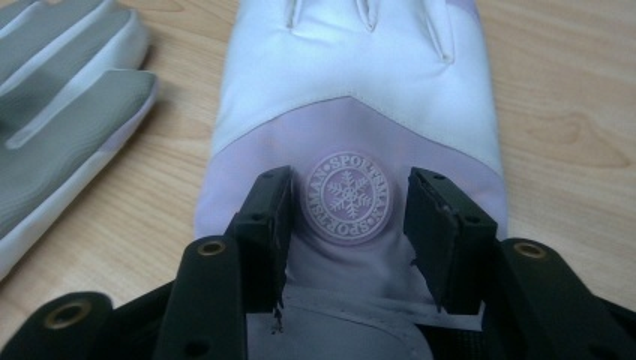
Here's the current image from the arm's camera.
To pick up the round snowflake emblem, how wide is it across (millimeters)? 25 millimeters.
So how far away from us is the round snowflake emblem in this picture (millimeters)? 94 millimeters.
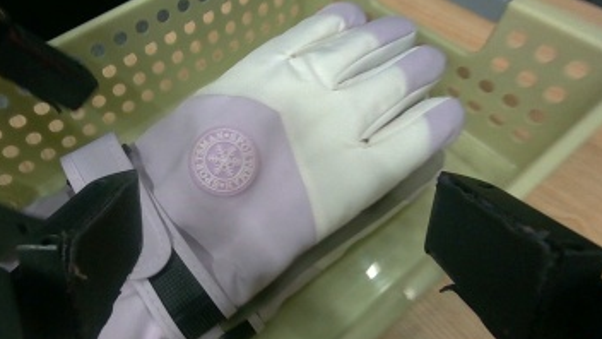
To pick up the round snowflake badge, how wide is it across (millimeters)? 28 millimeters.
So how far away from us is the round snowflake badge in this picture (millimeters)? 156 millimeters.
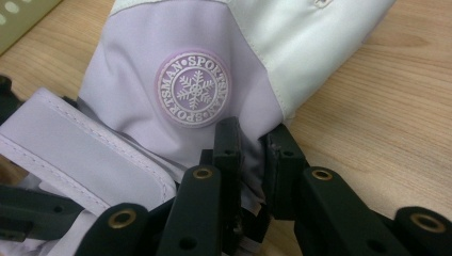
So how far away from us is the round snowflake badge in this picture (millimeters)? 89 millimeters.
